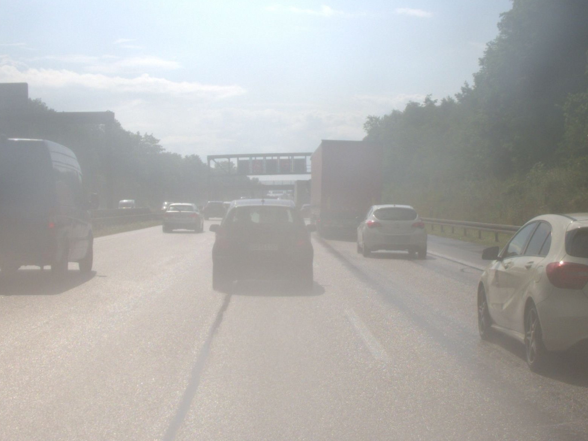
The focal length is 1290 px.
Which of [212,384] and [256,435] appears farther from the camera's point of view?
[212,384]

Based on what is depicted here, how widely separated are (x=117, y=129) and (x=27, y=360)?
6334 centimetres

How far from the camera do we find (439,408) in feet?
31.8

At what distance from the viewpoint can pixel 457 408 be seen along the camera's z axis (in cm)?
978

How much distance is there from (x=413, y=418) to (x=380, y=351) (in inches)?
162

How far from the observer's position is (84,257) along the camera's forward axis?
83.4 feet

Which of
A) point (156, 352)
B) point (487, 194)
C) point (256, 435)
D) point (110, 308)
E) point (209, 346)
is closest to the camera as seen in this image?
point (256, 435)

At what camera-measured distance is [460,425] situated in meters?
8.62

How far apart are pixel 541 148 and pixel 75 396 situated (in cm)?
6396

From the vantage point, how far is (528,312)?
1212cm

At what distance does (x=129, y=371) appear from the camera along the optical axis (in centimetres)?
1184

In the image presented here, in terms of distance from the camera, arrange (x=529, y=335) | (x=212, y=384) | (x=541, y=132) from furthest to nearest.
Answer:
(x=541, y=132) > (x=529, y=335) > (x=212, y=384)

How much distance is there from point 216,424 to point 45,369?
325 centimetres

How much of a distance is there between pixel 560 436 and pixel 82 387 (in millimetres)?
3902

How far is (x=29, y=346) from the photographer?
13.5 meters

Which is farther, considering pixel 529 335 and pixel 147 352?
pixel 147 352

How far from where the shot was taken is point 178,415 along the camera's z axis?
9.40 m

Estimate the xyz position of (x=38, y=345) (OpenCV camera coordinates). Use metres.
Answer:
(-2.67, 1.30, 13.44)

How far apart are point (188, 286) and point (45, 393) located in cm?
1285

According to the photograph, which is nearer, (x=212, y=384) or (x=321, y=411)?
(x=321, y=411)

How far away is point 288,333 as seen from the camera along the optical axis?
15052 millimetres

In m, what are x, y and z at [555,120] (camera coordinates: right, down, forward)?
(14.17, -5.42, 69.95)

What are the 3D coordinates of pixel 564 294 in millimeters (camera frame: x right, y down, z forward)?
(2258, 615, 10789)
